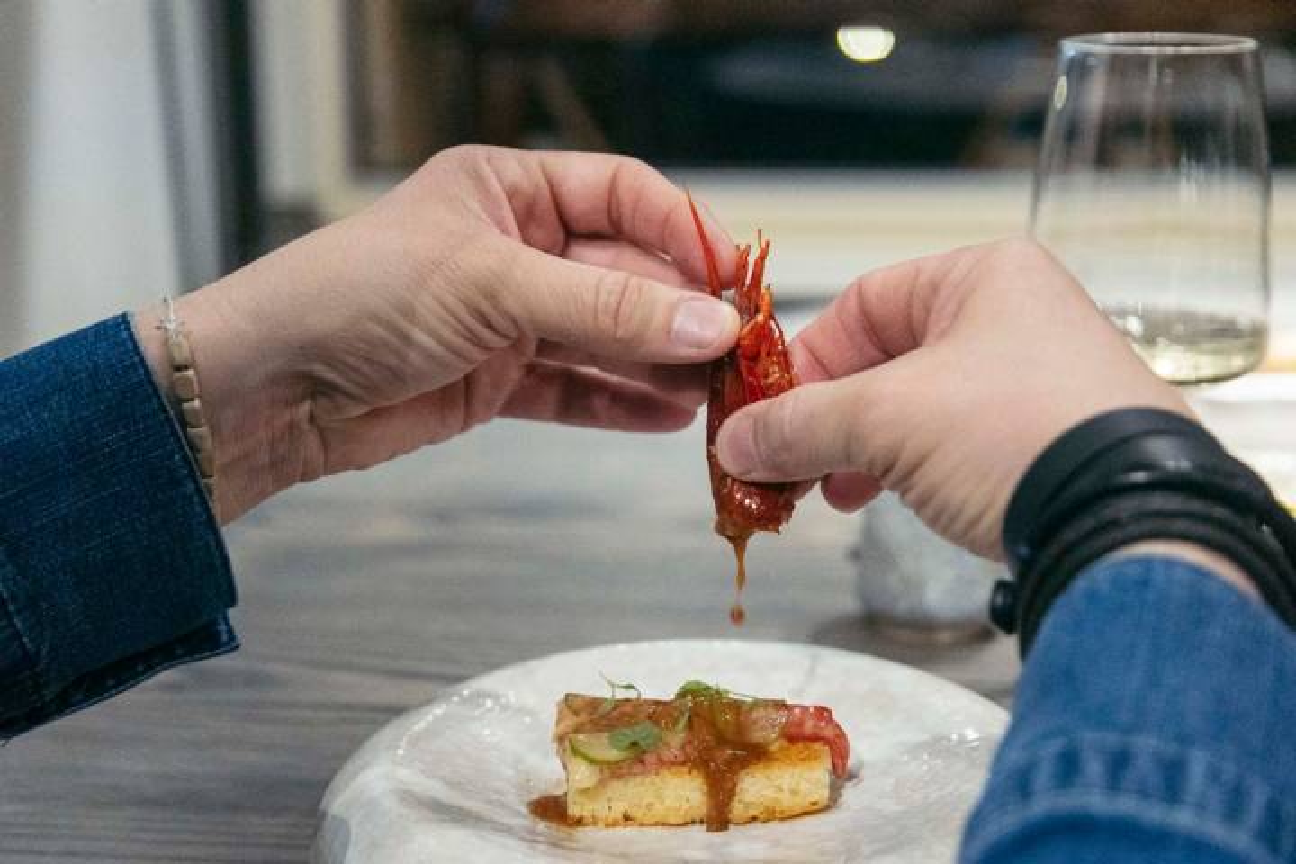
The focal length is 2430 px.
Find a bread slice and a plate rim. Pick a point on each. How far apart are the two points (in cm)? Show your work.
Bread slice: at (688, 791), depth: about 68.8 cm
Plate rim: at (713, 643), depth: about 75.3 cm
Offset across the image: about 3.7 cm
Depth offset = 75.3 - 68.8 = 6.5 cm
Straight-line distance = sqrt(offset across the image^2 + depth offset^2) = sqrt(3.7^2 + 6.5^2) = 7.5 cm
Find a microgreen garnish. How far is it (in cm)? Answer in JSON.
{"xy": [711, 692], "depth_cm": 70.8}
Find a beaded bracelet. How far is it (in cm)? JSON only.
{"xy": [189, 398], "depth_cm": 70.3}
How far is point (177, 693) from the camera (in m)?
0.770
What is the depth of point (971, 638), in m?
0.804
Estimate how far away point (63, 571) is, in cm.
68.0
